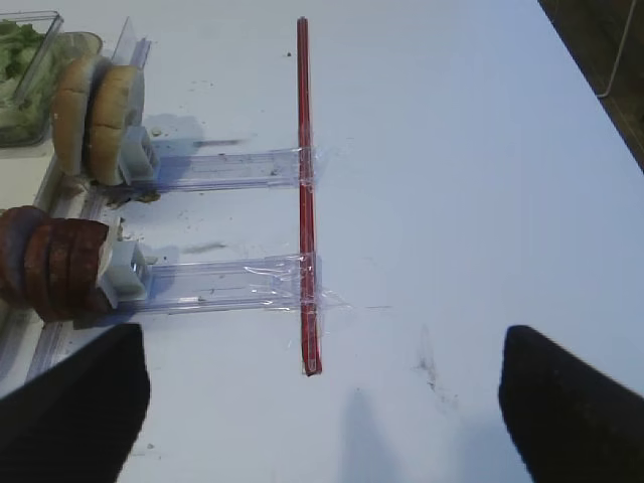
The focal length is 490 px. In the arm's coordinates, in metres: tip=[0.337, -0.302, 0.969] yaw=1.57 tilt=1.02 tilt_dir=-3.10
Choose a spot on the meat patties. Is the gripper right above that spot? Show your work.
Meat patties: pixel (50, 264)
Going straight down, the gripper lands at: (343, 481)
Offset right in the image ≈ -0.150 m
Offset up in the image ≈ 0.095 m
Image right, in the arm's axes = (cos(yaw), sin(yaw)) = (cos(1.57), sin(1.57)) = (0.001, 1.000)
Image up, in the arm's axes = (-sin(yaw), cos(yaw)) = (-1.000, 0.001)
Move = offset right · image right + offset up · image up = -0.150 · (0.001, 1.000) + 0.095 · (-1.000, 0.001) = (-0.095, -0.150) m
New position = tip + move = (0.337, -0.302) + (-0.095, -0.150) = (0.242, -0.452) m
Length of the move = √((-0.095)² + (-0.150)²) = 0.178 m
Lined up (within 0.02 m)? 0.178 ≥ 0.02, so no
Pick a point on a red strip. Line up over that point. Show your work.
Red strip: pixel (305, 191)
Going straight down, the gripper lands at: (343, 481)
Offset right in the image ≈ -0.024 m
Offset up in the image ≈ 0.192 m
Image right, in the arm's axes = (cos(yaw), sin(yaw)) = (cos(1.57), sin(1.57)) = (0.001, 1.000)
Image up, in the arm's axes = (-sin(yaw), cos(yaw)) = (-1.000, 0.001)
Move = offset right · image right + offset up · image up = -0.024 · (0.001, 1.000) + 0.192 · (-1.000, 0.001) = (-0.192, -0.024) m
New position = tip + move = (0.337, -0.302) + (-0.192, -0.024) = (0.145, -0.326) m
Length of the move = √((-0.192)² + (-0.024)²) = 0.193 m
Lined up already (within 0.02 m)? 0.193 ≥ 0.02, so no
